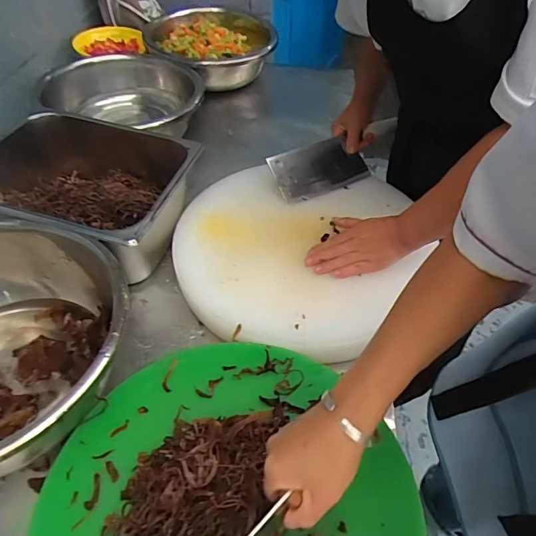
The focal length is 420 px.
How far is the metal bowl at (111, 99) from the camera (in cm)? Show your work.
Endpoints: (48, 73), (200, 104)
True span ~ 34.6 cm
Span in the image = sqrt((200 - 48)**2 + (104 - 73)**2) = 155 px
Depth = focal length * true span / span in the image = 420 * 34.6 / 155 = 93.8 cm
